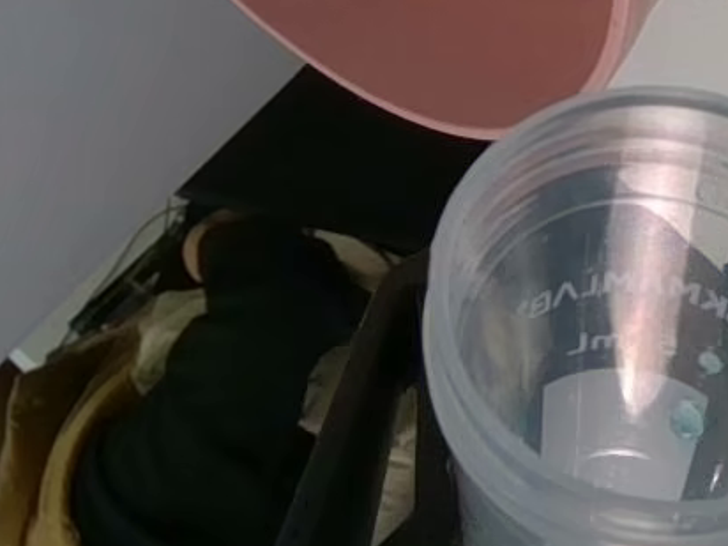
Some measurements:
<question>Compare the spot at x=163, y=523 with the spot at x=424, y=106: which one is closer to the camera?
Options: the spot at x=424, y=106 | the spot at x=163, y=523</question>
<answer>the spot at x=424, y=106</answer>
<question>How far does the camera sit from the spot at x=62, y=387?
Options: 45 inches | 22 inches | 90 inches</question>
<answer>45 inches</answer>
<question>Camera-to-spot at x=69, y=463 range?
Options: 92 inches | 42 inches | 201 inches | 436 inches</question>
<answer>42 inches</answer>
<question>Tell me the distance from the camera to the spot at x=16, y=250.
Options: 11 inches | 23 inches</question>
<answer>23 inches</answer>
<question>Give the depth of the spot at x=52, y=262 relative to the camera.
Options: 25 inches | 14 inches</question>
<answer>25 inches</answer>
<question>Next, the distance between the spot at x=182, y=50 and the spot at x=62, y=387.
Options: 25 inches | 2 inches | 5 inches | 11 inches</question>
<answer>25 inches</answer>
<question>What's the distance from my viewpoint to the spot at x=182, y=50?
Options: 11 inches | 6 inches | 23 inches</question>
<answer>23 inches</answer>
